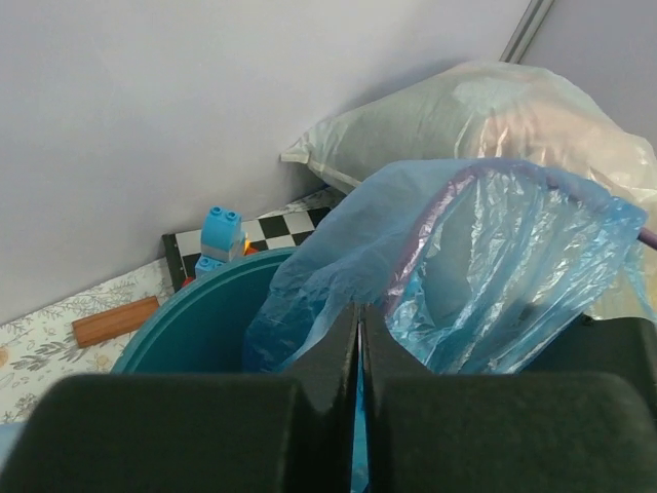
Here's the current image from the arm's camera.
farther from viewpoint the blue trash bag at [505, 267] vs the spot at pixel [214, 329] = the spot at pixel [214, 329]
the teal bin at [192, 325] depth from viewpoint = 29.5cm
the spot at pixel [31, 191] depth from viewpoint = 41.4cm
